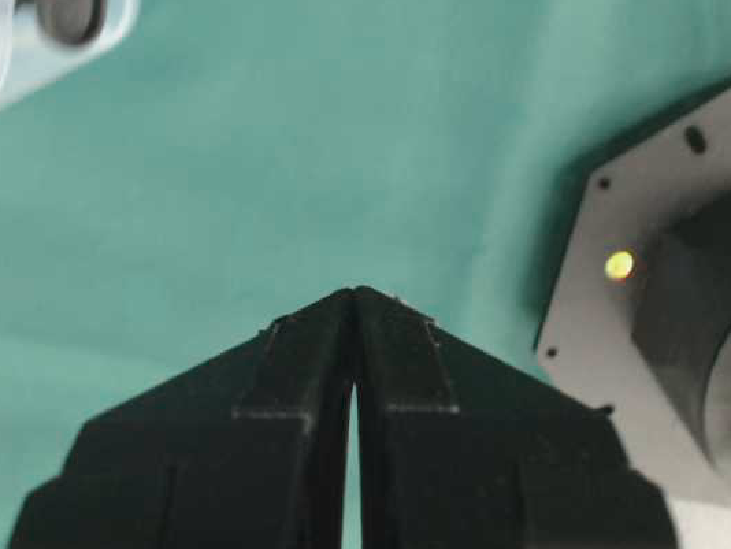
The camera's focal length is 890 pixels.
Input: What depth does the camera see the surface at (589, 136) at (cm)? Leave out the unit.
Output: 38.4
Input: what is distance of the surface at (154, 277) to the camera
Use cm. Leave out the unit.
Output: 41.0
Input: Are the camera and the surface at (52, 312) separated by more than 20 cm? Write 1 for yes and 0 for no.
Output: 1
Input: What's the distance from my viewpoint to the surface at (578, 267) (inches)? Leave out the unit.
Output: 15.1
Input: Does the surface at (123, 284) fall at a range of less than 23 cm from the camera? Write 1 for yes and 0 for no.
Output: 0
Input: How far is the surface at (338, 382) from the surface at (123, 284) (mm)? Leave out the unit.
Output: 298
